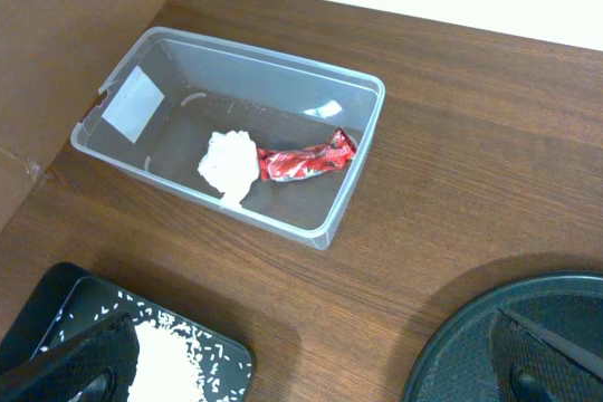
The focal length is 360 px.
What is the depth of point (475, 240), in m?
0.399
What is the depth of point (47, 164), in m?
0.518
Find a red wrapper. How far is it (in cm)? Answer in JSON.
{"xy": [300, 163], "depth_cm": 42.9}
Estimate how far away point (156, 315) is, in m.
0.408
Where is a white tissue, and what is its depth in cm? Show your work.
Position in the image: (229, 169)
Edge pixels: (219, 191), (245, 132)
Size in pixels = √((245 − 219)² + (191 − 132)²) = 64 px
Real size ≈ 8.0 cm
Distance = focal length × real size ÷ size in pixels = 360 × 8.0 ÷ 64 = 45.0 cm
